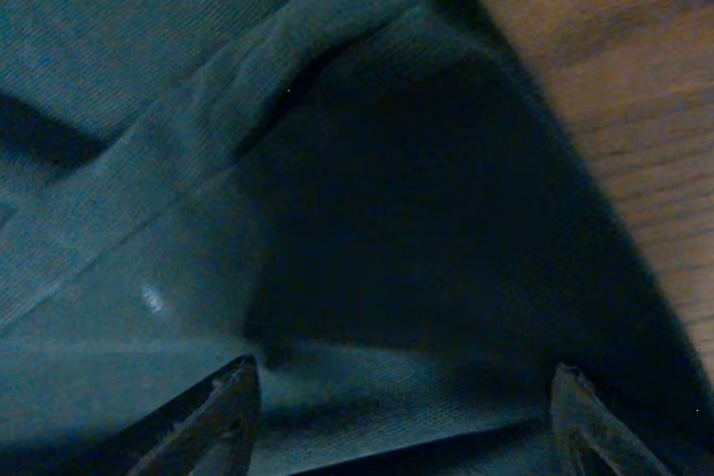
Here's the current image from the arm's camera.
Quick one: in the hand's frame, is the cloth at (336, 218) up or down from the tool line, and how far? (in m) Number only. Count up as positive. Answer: 0.035
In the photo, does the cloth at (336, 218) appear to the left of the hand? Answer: yep
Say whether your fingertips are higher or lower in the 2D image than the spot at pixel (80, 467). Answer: higher
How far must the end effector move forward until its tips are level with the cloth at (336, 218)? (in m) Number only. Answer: 0.015
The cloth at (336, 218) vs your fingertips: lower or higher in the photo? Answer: higher
